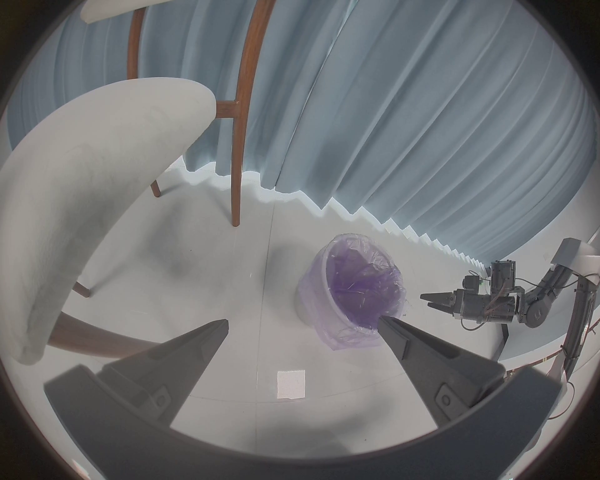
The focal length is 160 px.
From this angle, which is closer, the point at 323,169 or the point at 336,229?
the point at 323,169

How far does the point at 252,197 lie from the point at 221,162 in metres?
0.189

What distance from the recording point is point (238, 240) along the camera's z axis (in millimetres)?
531

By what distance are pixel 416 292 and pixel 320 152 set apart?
825 mm

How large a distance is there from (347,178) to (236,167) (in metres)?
0.528

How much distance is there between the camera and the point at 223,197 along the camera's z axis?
1.973 feet

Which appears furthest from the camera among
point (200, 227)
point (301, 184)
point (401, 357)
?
point (301, 184)

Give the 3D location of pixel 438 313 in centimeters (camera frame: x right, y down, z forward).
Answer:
(79.0, 41.9, 69.1)

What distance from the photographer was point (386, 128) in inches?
19.35

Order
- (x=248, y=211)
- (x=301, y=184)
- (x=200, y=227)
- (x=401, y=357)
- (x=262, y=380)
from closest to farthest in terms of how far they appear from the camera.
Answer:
(x=401, y=357)
(x=262, y=380)
(x=200, y=227)
(x=248, y=211)
(x=301, y=184)

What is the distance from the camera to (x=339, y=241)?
35.2 cm

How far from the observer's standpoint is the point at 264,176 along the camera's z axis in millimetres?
609

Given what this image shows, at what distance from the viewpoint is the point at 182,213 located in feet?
1.634

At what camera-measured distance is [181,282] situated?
1.290ft

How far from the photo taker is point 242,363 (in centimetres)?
34.6

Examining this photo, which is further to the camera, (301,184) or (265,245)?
(301,184)

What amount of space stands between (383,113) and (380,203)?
0.442 m

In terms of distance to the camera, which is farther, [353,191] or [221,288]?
[353,191]

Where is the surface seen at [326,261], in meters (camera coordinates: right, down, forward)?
(0.051, 0.042, 0.313)

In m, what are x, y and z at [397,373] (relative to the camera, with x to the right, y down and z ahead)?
(0.373, 0.511, 0.450)

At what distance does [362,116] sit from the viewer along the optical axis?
1.371 ft

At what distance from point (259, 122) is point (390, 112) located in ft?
1.568

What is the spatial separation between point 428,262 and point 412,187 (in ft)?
1.879
